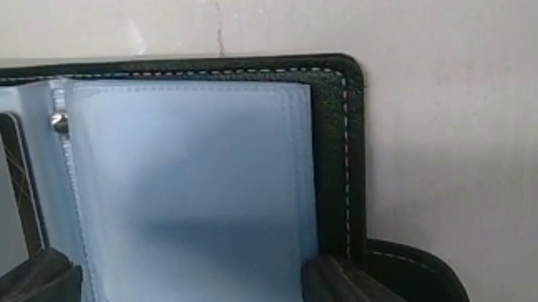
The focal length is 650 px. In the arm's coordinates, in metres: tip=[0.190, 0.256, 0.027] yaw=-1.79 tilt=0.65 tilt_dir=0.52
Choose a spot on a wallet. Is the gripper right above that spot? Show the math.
Wallet: pixel (191, 181)
Spot straight below the gripper: (213, 247)
Offset right in the image ~ -0.007 m
Offset up in the image ~ 0.016 m
Image right, in the arm's axes = (cos(yaw), sin(yaw)) = (cos(-1.79), sin(-1.79)) = (-0.217, -0.976)
Image up, in the arm's axes = (-sin(yaw), cos(yaw)) = (0.976, -0.217)
Move = offset right * image right + offset up * image up = -0.007 * (-0.217, -0.976) + 0.016 * (0.976, -0.217) = (0.017, 0.003) m
Goal = tip + move = (0.190, 0.256) + (0.017, 0.003) = (0.207, 0.259) m
Length of the move = sqrt(0.017**2 + 0.003**2) = 0.017 m
Lined up (within 0.02 m)? 0.017 < 0.02, so yes
